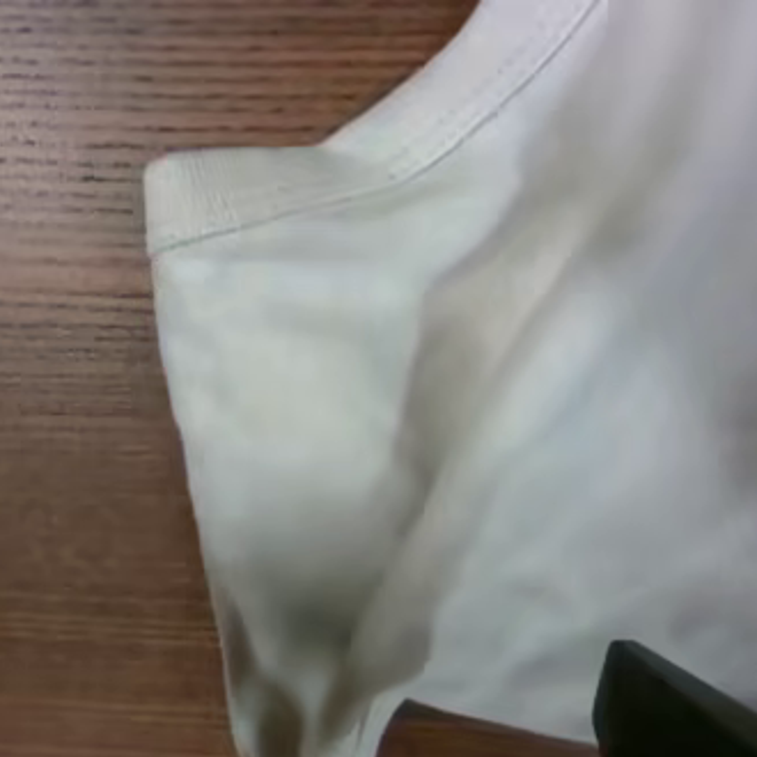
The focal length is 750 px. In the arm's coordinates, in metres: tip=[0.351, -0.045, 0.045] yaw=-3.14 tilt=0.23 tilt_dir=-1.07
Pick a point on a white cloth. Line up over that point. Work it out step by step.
White cloth: pixel (586, 329)
Going straight down, the gripper lands at: (304, 523)
Gap right in the picture ≈ 0.049 m
Gap up in the picture ≈ 0.039 m
Picture right, in the arm's axes = (cos(yaw), sin(yaw)) = (cos(-3.14), sin(-3.14)) = (-1.000, -0.002)
Picture up, in the arm's axes = (-sin(yaw), cos(yaw)) = (0.002, -1.000)
Move = gap right × picture right + gap up × picture up = 0.049 × (-1.000, -0.002) + 0.039 × (0.002, -1.000) = (-0.049, -0.039) m
Target = tip + move = (0.351, -0.045) + (-0.049, -0.039) = (0.302, -0.084) m
Length of the move = √((-0.049)² + (-0.039)²) = 0.063 m
Lined up already (within 0.02 m)? 0.063 ≥ 0.02, so no
